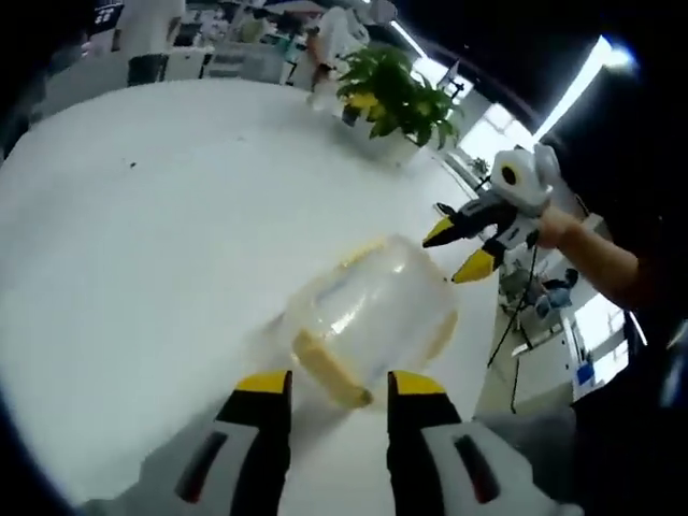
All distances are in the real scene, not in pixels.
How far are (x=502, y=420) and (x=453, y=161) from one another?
11.604 ft

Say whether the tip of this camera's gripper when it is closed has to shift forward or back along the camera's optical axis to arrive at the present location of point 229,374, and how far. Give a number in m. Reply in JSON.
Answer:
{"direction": "forward", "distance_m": 0.026}

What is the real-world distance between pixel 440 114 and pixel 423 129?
0.067 meters

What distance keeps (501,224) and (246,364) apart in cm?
32.7

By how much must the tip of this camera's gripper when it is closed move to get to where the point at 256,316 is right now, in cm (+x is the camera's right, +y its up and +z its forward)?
(-7.3, 0.5, 6.7)

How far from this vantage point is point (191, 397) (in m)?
0.123

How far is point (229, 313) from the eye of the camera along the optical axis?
7.09 inches

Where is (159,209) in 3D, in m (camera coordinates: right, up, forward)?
(-0.207, 0.066, 0.193)

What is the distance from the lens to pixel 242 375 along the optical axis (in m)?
0.155

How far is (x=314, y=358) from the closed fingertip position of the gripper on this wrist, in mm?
15

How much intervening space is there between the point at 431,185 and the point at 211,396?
2.794ft

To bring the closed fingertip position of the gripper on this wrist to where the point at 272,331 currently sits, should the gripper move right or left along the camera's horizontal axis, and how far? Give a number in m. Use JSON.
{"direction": "left", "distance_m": 0.059}

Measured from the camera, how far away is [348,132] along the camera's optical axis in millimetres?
653

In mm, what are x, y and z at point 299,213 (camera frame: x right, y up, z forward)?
(-56, 72, 300)

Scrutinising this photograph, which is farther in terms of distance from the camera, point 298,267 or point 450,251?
point 450,251

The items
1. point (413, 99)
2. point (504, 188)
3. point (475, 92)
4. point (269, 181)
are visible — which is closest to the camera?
point (504, 188)

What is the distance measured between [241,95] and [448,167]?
4.667ft

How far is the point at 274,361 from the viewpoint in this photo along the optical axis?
0.576 feet

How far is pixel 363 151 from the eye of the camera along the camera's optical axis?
58.4 centimetres

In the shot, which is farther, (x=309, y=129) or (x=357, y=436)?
(x=309, y=129)

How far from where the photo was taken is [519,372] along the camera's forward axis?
2.082 m

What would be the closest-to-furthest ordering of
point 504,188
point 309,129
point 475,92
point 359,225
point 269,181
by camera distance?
point 504,188, point 269,181, point 359,225, point 309,129, point 475,92

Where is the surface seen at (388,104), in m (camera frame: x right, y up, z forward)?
(0.115, 0.389, 0.438)

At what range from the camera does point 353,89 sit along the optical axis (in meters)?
0.458

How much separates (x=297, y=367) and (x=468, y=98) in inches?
244.48

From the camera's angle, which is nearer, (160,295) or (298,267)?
(160,295)

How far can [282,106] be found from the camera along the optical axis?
553 mm
